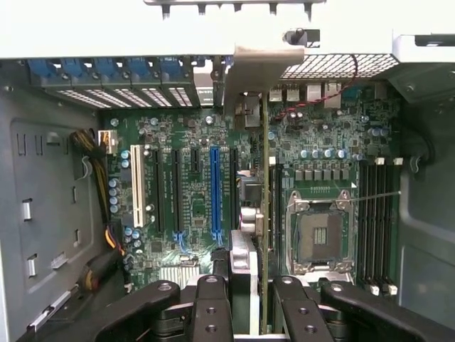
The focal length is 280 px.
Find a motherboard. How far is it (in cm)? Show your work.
Pixel: (185, 172)
Edge pixels: (110, 186), (396, 185)
Apparent span = sqrt((396 - 110)^2 + (186 - 185)^2) = 286 px
Actual span: about 31.5 cm
Depth = focal length * actual span / apparent span = 280 * 31.5 / 286 = 30.8 cm
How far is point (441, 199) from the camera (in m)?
0.26
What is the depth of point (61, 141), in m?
0.23
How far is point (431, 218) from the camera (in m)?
0.27
